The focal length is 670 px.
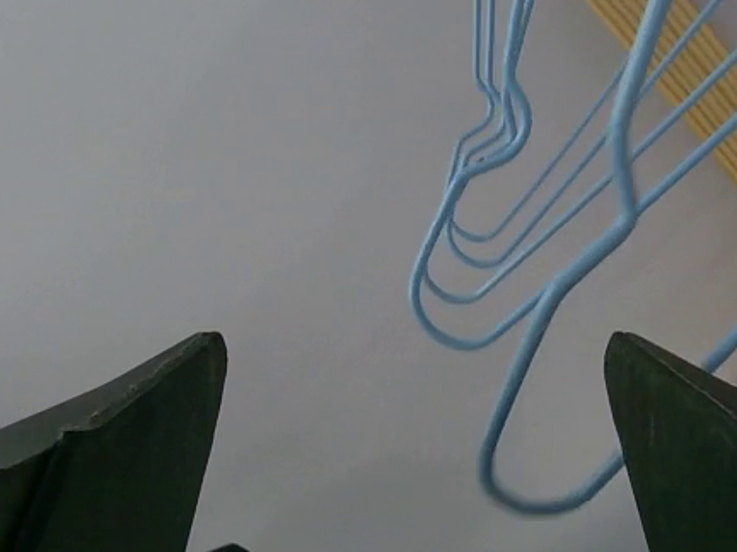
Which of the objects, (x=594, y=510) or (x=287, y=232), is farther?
(x=594, y=510)

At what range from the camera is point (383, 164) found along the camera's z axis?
487 millimetres

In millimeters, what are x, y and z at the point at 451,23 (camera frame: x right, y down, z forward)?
(57, -173, 448)

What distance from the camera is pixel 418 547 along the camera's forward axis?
60.8cm

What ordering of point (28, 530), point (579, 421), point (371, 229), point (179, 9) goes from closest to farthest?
point (28, 530), point (179, 9), point (371, 229), point (579, 421)

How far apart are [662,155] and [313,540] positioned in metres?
0.44

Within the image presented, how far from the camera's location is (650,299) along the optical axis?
0.51 meters

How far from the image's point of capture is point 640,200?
0.48 m

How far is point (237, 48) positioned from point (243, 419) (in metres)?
0.30

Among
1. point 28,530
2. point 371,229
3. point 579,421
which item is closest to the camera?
point 28,530

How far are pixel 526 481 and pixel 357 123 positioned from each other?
33.8cm

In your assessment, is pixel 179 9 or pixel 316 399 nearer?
pixel 179 9

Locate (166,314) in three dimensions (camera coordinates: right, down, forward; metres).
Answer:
(-0.158, 0.030, 0.538)

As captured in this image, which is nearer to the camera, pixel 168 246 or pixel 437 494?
pixel 168 246

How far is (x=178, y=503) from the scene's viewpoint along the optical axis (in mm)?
125

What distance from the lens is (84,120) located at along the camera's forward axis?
487mm

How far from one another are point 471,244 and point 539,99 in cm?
11.8

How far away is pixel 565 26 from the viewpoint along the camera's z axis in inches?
17.43

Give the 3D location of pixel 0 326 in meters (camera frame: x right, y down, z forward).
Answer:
(-0.291, 0.040, 0.551)

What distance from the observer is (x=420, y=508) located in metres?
0.59

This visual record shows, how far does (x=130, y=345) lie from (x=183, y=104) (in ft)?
0.65

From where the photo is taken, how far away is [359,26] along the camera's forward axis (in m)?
0.45

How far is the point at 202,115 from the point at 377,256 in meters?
0.16
